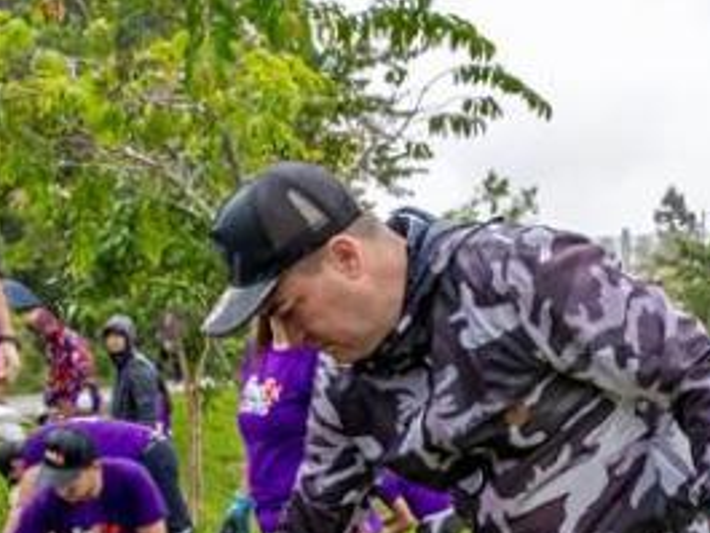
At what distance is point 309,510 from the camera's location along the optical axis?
3.10 metres

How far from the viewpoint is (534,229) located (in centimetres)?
286

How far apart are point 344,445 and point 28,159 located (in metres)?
6.91

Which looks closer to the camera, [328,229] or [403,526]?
[328,229]

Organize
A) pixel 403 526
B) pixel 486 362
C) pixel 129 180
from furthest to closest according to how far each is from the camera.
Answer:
1. pixel 129 180
2. pixel 403 526
3. pixel 486 362

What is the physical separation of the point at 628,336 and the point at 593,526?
330 millimetres

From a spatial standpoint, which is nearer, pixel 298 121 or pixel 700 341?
pixel 700 341

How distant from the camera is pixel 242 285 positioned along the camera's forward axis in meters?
2.89

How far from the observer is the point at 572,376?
275cm

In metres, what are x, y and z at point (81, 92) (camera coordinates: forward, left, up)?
(9.01, 1.39, 0.89)

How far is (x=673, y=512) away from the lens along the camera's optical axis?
9.10 ft

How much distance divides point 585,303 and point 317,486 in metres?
0.68

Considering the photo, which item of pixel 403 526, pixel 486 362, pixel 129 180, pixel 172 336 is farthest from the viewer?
pixel 172 336

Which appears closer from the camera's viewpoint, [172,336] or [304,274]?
[304,274]

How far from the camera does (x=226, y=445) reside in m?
19.7

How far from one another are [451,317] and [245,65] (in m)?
6.39

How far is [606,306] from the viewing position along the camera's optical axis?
2710 millimetres

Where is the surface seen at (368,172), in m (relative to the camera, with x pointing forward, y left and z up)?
(13.41, -0.12, 0.74)

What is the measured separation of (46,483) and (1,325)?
0.96 metres

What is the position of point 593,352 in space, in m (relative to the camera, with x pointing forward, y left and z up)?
(2.69, -0.39, -0.14)

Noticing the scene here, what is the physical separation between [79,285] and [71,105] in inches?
164

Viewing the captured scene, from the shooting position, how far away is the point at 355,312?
9.24 ft

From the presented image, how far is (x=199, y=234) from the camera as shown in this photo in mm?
10363
